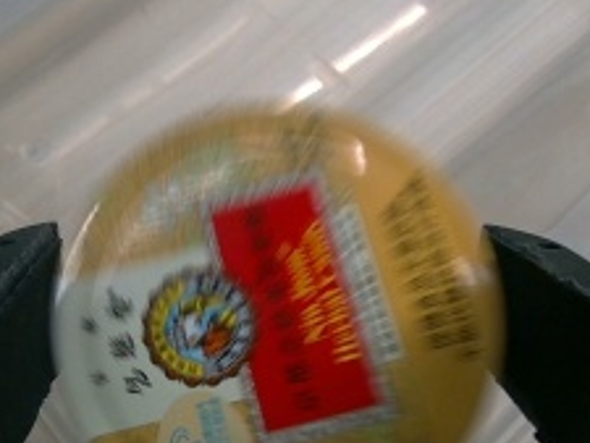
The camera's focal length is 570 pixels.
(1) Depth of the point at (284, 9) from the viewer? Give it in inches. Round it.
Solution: The depth is 9 in.
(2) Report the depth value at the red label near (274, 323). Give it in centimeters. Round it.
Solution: That's 8 cm.
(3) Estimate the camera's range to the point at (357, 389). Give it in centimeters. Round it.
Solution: I'd say 8 cm.
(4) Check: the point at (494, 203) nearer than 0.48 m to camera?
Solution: Yes.
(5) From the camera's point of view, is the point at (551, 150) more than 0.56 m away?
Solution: No.
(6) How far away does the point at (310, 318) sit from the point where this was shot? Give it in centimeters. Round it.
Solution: About 8 cm from the camera.
